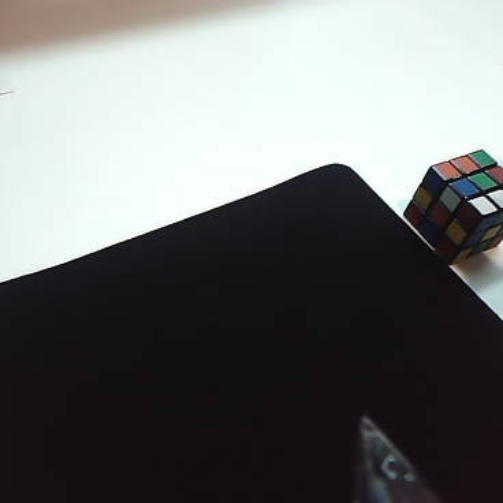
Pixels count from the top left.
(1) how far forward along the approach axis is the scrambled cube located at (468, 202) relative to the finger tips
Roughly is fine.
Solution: 33cm in the pointing direction.
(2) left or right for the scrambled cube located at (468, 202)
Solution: right
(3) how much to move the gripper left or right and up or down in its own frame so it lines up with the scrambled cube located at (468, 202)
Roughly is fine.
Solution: You'd move 19cm to the right and 14cm down.
